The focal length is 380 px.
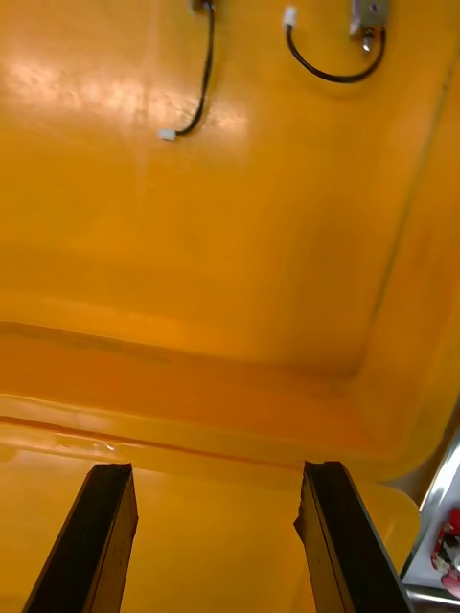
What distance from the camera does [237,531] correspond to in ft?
0.957

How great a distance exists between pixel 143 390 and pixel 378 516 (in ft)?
0.465

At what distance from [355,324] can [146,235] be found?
138mm

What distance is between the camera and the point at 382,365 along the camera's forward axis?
0.699ft

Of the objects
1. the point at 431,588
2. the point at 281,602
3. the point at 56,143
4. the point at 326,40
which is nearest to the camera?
the point at 326,40

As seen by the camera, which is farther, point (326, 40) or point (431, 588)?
point (431, 588)

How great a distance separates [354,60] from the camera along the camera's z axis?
0.188m

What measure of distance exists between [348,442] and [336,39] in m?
0.203

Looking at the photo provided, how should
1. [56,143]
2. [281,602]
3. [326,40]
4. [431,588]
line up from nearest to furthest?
[326,40]
[56,143]
[431,588]
[281,602]

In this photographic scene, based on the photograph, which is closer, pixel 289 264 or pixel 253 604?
pixel 289 264

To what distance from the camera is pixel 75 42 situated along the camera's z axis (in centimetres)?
19.1

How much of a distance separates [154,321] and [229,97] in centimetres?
13.6

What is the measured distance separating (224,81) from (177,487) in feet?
0.887

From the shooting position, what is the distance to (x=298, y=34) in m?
0.186

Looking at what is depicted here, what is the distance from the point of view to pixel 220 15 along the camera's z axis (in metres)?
0.185

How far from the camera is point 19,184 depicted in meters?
0.215

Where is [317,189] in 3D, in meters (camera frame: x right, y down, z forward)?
(0.054, -0.060, 0.208)

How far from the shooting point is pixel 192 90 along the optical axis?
0.196m

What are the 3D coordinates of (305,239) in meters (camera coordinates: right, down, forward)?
(0.049, -0.033, 0.218)

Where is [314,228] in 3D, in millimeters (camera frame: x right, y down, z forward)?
(54, -39, 215)

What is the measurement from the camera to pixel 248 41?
18.8cm

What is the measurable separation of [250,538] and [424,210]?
0.269 meters

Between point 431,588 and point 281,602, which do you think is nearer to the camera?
point 431,588
